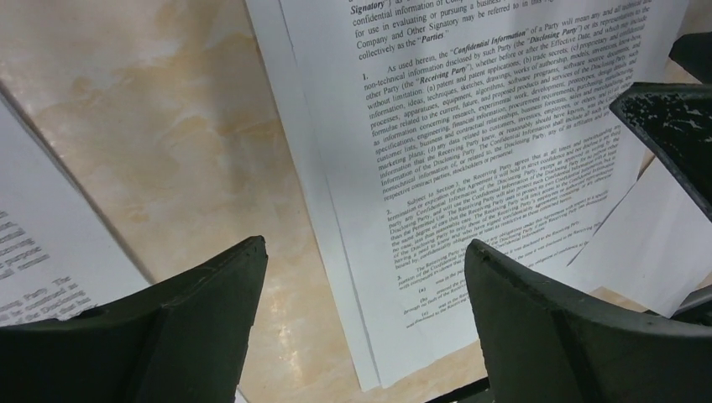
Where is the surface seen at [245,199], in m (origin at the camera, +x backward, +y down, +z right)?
(-0.162, -0.001, -0.052)

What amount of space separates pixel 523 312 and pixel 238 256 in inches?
3.45

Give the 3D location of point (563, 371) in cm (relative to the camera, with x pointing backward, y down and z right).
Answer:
(-7.5, 3.5, 4.2)

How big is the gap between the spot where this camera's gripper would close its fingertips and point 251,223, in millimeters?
56

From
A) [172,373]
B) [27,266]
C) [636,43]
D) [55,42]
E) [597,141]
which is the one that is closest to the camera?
[172,373]

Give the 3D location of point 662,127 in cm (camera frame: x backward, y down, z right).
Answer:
(-14.4, -3.0, 12.1)

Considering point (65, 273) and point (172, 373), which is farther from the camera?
point (65, 273)

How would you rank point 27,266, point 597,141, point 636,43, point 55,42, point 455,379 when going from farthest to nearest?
point 455,379, point 597,141, point 636,43, point 27,266, point 55,42

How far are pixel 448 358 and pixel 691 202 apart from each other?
0.762ft

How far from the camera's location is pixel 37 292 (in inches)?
5.83

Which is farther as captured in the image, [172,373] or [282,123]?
[282,123]

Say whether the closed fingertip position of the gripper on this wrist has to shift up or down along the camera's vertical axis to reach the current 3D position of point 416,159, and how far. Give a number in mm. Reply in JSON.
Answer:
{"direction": "up", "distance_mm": 41}

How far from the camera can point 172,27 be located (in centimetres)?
12.5

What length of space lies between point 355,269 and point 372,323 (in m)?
0.046

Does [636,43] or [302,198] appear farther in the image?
[636,43]

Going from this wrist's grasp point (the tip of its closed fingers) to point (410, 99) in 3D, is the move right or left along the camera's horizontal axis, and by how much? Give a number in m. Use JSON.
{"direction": "right", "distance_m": 0.023}

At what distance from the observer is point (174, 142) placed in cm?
14.2

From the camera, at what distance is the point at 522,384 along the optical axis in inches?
3.71

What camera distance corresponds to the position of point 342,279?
0.665 ft

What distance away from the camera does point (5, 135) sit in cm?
12.0

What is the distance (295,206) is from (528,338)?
0.114 meters

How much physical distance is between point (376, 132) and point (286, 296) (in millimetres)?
99

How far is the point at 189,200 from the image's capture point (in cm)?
15.4

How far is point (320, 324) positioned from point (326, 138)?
0.112m

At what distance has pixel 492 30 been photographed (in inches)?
6.52

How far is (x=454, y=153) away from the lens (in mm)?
189

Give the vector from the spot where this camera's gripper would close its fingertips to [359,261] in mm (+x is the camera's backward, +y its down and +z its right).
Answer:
(-51, 14, -1)
